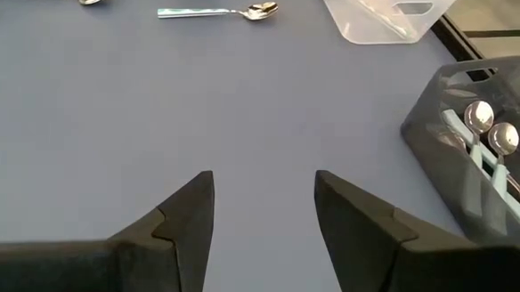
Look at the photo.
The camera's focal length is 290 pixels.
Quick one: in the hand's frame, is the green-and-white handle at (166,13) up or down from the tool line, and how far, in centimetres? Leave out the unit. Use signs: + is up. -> 8.0
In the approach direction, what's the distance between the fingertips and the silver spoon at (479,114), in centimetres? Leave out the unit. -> 22.1
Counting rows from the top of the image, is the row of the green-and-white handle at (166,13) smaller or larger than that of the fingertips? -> Smaller.
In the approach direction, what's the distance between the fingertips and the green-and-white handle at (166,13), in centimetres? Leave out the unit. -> 37.3
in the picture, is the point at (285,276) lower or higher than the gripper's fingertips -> Lower.
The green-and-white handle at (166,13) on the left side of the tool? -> Yes.
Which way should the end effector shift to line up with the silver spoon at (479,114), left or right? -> right
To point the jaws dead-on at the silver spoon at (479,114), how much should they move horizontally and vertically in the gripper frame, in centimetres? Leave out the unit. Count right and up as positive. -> (26.7, -3.2)
